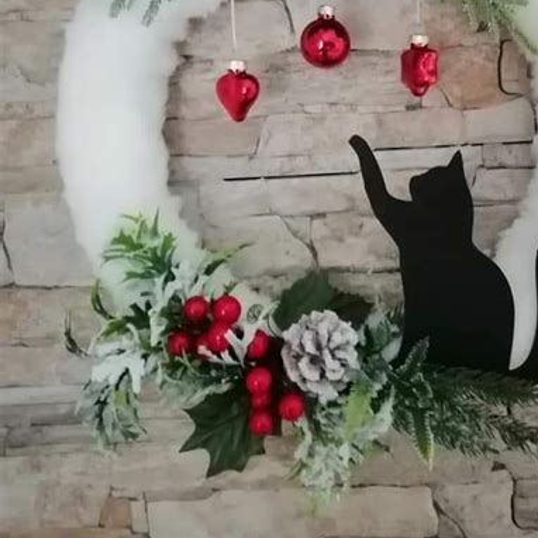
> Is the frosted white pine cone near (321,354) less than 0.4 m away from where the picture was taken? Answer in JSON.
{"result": false}
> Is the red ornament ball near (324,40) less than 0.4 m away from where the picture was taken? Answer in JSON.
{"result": false}
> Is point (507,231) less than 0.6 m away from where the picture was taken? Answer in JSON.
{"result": false}
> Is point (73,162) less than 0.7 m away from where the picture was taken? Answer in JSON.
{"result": false}
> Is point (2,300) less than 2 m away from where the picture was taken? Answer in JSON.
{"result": true}
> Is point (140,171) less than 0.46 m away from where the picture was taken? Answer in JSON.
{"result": false}
